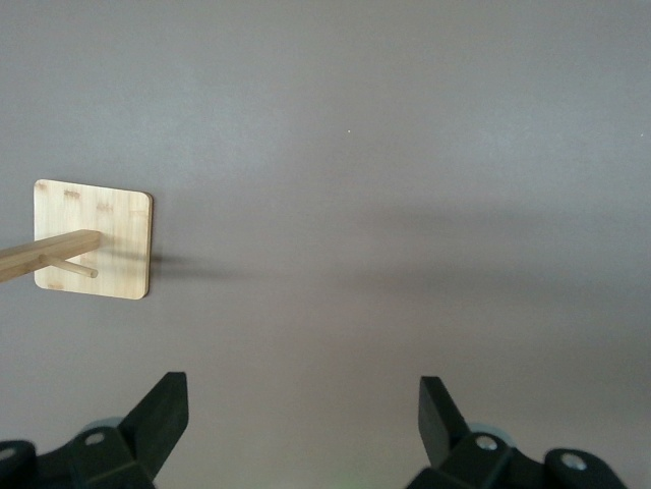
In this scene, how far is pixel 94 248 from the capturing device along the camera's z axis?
558 mm

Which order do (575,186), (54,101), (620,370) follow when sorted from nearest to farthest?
(54,101) < (575,186) < (620,370)

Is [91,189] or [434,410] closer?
[434,410]

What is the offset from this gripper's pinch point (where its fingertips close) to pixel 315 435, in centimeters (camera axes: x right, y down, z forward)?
(-1.1, 24.5, 48.4)

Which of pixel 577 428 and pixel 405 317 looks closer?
pixel 405 317

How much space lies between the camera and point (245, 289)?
1.963 feet

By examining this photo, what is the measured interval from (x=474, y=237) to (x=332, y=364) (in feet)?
0.966

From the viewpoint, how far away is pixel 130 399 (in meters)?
0.626

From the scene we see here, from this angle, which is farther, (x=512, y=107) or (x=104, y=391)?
(x=104, y=391)

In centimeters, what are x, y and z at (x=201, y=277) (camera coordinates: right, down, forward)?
(-19.1, 4.3, 59.3)

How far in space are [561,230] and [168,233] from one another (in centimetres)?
59.2

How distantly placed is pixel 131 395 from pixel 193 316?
0.560ft

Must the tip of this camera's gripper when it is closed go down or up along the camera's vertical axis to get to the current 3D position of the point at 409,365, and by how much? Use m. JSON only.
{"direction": "down", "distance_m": 0.124}

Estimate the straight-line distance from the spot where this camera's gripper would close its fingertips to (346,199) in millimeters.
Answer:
437

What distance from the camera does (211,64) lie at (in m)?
0.537

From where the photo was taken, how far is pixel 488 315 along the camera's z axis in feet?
2.029

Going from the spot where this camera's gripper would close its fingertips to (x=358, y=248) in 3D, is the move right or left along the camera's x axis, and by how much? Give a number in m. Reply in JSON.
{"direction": "right", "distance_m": 0.055}

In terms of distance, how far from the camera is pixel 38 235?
22.15 inches

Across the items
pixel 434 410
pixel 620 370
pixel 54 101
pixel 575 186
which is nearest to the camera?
pixel 434 410

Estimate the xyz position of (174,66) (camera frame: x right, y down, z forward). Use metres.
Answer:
(-0.211, -0.249, 0.536)

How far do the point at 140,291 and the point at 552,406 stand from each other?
2.252 feet

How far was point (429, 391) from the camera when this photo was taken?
5.44 inches

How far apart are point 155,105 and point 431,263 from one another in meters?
0.459

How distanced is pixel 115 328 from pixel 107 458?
0.575 m

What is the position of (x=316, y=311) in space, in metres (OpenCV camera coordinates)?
(-0.018, 0.096, 0.608)

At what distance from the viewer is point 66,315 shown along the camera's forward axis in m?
0.597

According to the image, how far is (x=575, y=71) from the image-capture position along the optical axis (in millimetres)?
554
